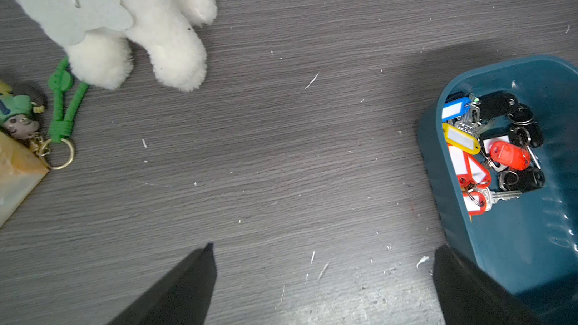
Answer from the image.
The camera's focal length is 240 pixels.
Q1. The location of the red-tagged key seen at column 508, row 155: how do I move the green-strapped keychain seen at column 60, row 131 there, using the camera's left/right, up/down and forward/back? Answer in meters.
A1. 0.465m to the right, 0.024m down, 0.019m forward

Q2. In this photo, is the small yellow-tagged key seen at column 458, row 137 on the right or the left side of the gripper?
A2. right

